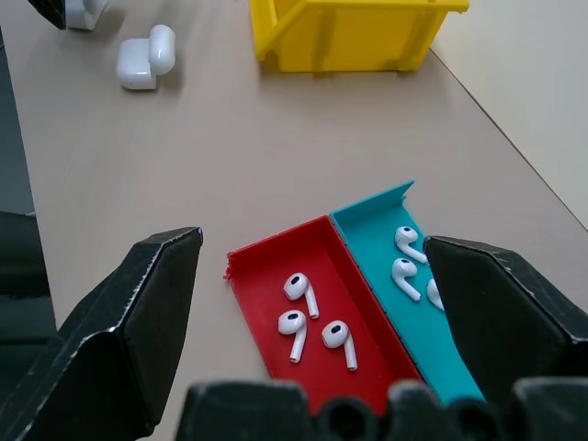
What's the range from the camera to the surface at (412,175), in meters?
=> About 0.291 meters.
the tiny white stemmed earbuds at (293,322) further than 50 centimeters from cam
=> No.
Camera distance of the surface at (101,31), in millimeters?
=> About 336 millimeters.
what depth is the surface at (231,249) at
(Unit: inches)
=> About 9.6 inches.
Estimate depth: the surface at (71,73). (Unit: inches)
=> About 12.1 inches.
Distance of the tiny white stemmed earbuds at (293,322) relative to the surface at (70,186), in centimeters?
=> About 18.4 centimeters.
